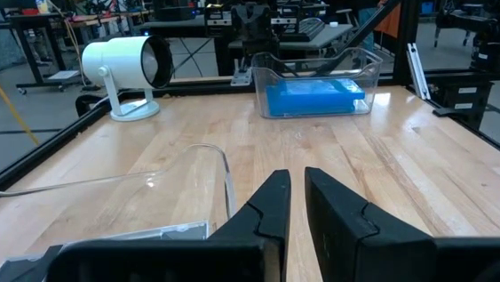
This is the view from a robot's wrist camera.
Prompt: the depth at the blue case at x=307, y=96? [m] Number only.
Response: 0.592

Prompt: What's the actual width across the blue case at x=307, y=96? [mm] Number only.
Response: 72

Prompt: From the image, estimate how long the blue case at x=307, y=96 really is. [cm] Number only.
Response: 20.1

